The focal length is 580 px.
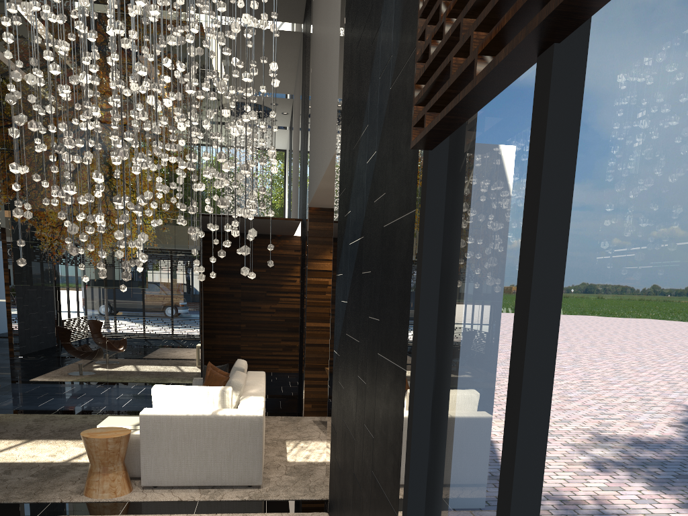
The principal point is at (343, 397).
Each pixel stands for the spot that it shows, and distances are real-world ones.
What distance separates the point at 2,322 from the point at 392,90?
18.0 meters

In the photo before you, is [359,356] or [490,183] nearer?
[490,183]

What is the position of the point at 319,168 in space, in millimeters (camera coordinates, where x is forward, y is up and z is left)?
(5870, 2319, 248)

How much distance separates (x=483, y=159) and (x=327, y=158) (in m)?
4.04

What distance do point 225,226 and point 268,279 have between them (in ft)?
28.3

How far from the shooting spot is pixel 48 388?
8.85 m

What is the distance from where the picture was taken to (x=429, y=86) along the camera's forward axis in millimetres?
1416

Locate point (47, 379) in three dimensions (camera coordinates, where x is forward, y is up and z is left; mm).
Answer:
(8821, 273, 4517)

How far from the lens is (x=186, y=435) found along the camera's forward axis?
4.91 meters

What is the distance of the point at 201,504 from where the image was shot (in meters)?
4.72

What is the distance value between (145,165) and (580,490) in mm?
2261

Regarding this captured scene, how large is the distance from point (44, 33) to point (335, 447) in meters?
6.79

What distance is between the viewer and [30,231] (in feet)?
24.8

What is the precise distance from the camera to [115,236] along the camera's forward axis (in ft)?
9.43

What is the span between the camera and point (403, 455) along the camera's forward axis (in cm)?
211

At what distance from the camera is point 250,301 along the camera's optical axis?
38.9 feet

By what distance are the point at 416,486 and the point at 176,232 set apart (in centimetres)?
697

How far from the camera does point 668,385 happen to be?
28.1 inches

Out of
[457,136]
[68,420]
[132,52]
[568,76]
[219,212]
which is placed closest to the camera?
[568,76]

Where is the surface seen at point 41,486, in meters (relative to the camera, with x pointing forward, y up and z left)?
(4.95, -0.77, 2.58)

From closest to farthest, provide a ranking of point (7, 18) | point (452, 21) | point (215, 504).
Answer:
point (452, 21) → point (7, 18) → point (215, 504)

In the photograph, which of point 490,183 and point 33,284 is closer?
point 490,183

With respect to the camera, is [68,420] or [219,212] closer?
[68,420]
